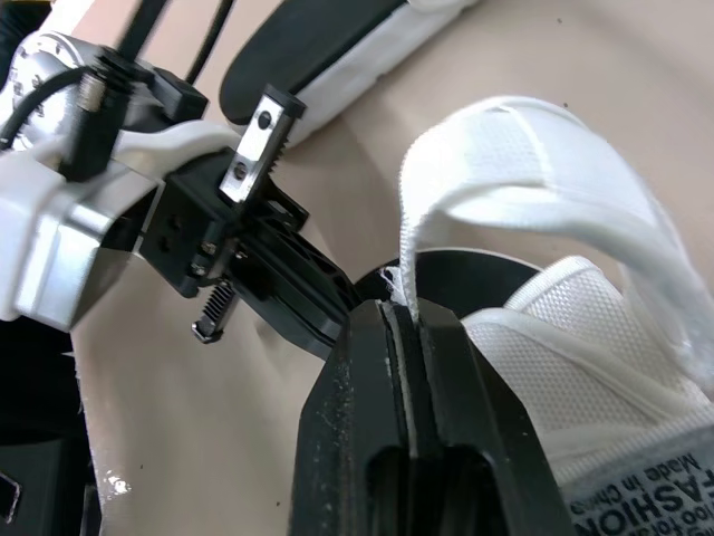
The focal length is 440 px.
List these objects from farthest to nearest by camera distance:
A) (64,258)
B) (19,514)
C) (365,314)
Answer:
(19,514)
(64,258)
(365,314)

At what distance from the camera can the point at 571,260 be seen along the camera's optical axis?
0.114 meters

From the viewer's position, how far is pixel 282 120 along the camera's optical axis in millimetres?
146

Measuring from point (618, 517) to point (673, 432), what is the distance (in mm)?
21

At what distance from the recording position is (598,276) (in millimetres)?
110

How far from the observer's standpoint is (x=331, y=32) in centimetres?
22.6

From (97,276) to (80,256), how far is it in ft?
0.052

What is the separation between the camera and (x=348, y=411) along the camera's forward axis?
0.060m

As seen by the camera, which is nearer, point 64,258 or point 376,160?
point 64,258

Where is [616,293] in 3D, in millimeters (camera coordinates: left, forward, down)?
(-63, 106, 6)

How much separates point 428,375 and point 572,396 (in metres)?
0.054

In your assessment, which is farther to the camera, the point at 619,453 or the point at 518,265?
the point at 518,265

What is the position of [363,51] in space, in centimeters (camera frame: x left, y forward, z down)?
(-0.2, 22.3, -11.2)

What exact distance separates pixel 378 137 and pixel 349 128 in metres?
0.022

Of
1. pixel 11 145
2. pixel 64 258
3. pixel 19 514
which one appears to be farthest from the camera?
pixel 19 514

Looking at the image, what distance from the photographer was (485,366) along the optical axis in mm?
67

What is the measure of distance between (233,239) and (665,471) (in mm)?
138

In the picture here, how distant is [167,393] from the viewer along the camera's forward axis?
25.9cm

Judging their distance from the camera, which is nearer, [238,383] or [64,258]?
[64,258]

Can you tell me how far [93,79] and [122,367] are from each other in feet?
0.770

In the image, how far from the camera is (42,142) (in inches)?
4.56

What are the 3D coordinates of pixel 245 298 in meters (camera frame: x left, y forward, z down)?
(0.044, 0.168, 0.011)

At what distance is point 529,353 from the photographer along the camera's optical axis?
0.109m
